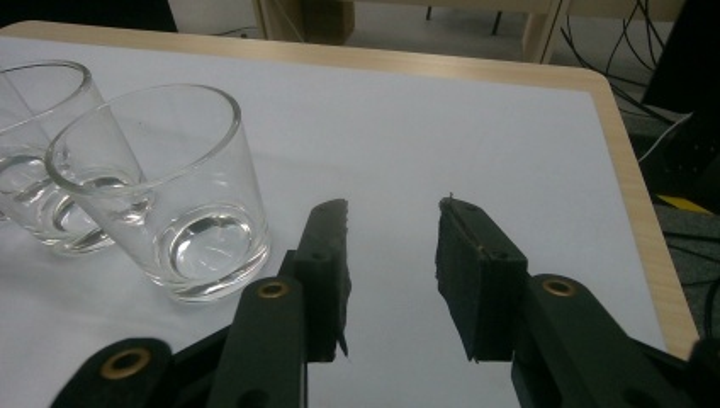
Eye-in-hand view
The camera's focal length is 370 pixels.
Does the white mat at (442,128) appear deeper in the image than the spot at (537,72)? no
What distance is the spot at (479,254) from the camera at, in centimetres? It's roughly 7.4 centimetres from the lens.
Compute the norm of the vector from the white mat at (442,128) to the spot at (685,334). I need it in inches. Estimated: 7.4 inches.
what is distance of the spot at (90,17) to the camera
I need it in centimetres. About 126.8 centimetres.
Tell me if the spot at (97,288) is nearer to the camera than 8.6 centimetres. no
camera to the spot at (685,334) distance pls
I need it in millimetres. Approximately 184 millimetres.
